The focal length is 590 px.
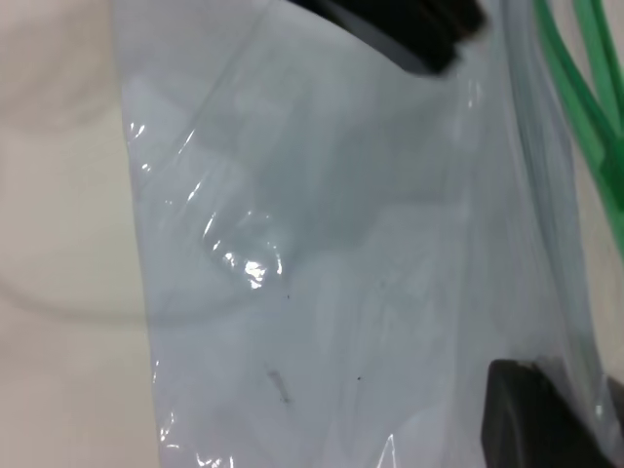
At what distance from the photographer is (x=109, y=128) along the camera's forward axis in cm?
29.8

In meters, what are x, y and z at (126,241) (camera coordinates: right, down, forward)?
(-0.084, 0.001, 0.278)

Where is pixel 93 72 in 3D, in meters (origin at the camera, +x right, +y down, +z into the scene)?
(-0.111, -0.087, 0.311)

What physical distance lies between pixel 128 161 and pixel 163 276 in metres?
0.065

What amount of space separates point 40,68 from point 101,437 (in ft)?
0.643

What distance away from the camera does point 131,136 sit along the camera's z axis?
286 mm

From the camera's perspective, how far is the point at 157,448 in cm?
24.8

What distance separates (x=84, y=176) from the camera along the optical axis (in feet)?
0.966

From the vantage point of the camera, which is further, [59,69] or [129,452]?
[59,69]

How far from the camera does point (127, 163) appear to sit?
28.8 cm

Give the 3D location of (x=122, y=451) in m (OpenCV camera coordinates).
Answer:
(-0.077, 0.089, 0.251)

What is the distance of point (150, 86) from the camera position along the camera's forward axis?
291mm

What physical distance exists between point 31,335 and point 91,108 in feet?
0.381

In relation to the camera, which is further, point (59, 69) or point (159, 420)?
point (59, 69)

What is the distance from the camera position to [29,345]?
277mm

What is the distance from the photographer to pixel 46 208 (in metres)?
0.295

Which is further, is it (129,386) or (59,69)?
(59,69)

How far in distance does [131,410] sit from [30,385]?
2.08 inches

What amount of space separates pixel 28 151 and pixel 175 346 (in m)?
0.139

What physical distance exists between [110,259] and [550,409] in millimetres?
220

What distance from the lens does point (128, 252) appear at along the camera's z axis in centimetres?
27.6
